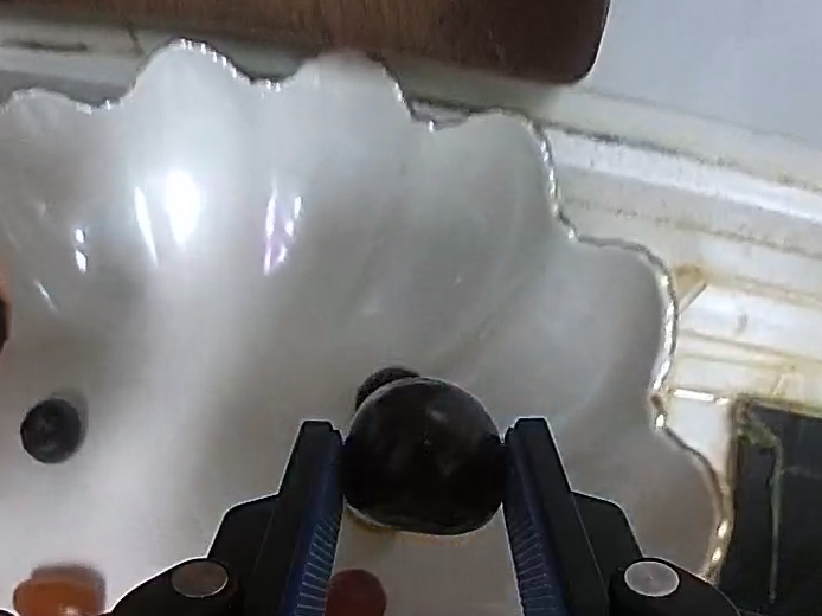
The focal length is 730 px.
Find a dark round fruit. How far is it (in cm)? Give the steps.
Position in the image: (421, 457)
Opposite edges: (412, 531), (436, 380)
Size in pixels = sqrt((436 - 412)^2 + (531 - 380)^2) = 153 px
Physical size: about 2.6 cm
Distance = focal length * physical size / size in pixels = 730 * 2.6 / 153 = 12.4 cm
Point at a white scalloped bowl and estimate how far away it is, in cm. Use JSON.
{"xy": [217, 249], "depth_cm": 25.6}
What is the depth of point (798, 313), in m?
0.245
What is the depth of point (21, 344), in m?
0.238
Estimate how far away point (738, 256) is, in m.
0.245
